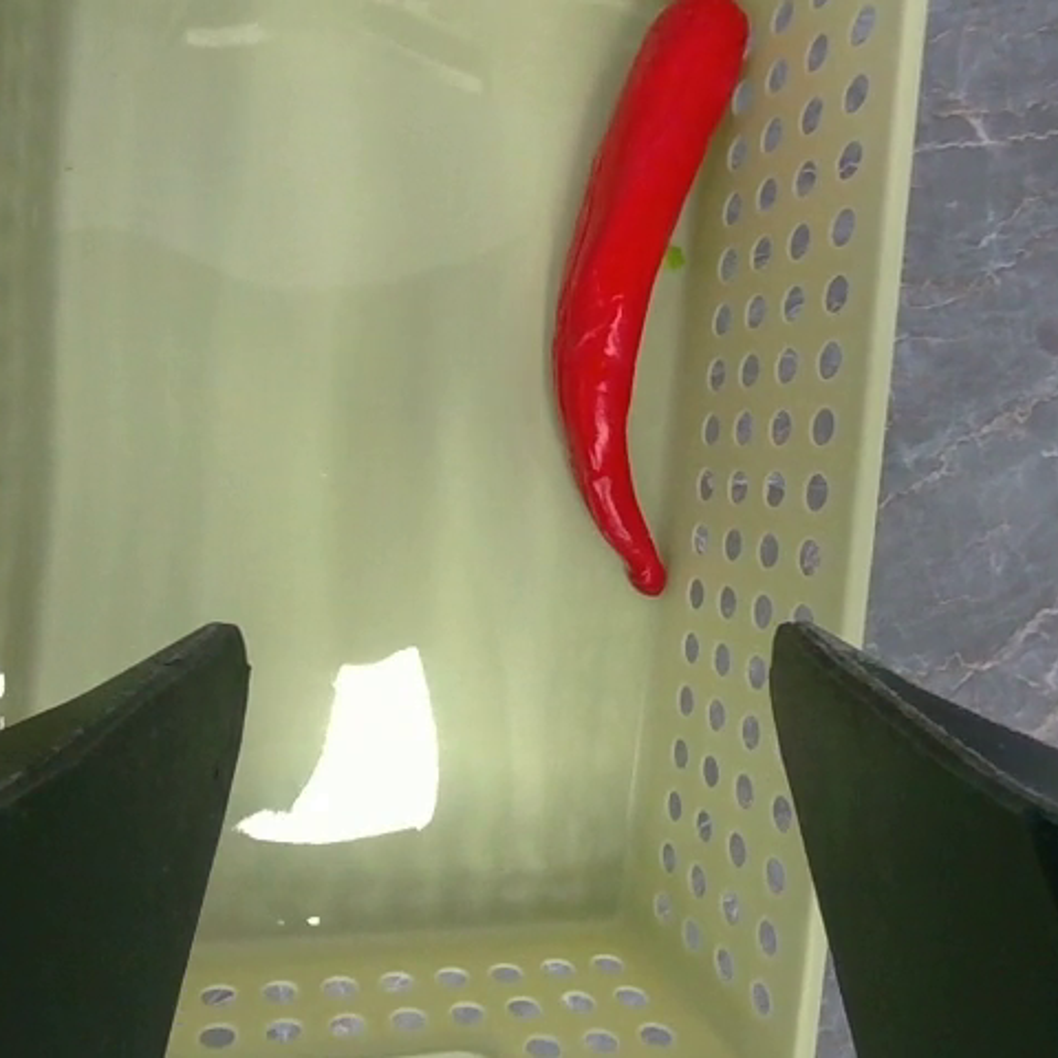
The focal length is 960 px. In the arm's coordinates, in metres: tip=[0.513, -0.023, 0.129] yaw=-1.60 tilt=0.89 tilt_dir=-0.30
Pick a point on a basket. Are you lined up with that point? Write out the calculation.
Basket: at (135, 243)
Going straight down, the gripper lands at: (380, 577)
Error right in the picture ≈ -0.060 m
Error up in the picture ≈ 0.083 m
Picture right, in the arm's axes = (cos(yaw), sin(yaw)) = (cos(-1.60), sin(-1.60)) = (-0.029, -1.000)
Picture up, in the arm's axes = (-sin(yaw), cos(yaw)) = (1.000, -0.029)
Move = error right × picture right + error up × picture up = -0.060 × (-0.029, -1.000) + 0.083 × (1.000, -0.029) = (0.085, 0.058) m
Target = tip + move = (0.513, -0.023) + (0.085, 0.058) = (0.598, 0.035) m
Distance to move = √(0.085² + 0.058²) = 0.103 m
Lined up (within 0.02 m)? 0.103 ≥ 0.02, so no
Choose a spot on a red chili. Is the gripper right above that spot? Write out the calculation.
Red chili: at (682, 78)
Going straight down, the gripper lands at: (380, 577)
Error right in the picture ≈ 0.069 m
Error up in the picture ≈ 0.127 m
Picture right, in the arm's axes = (cos(yaw), sin(yaw)) = (cos(-1.60), sin(-1.60)) = (-0.029, -1.000)
Picture up, in the arm's axes = (-sin(yaw), cos(yaw)) = (1.000, -0.029)
Move = error right × picture right + error up × picture up = 0.069 × (-0.029, -1.000) + 0.127 × (1.000, -0.029) = (0.125, -0.073) m
Target = tip + move = (0.513, -0.023) + (0.125, -0.073) = (0.638, -0.096) m
Distance to move = √(0.125² + (-0.073)²) = 0.145 m
Lined up (within 0.02 m)? 0.145 ≥ 0.02, so no
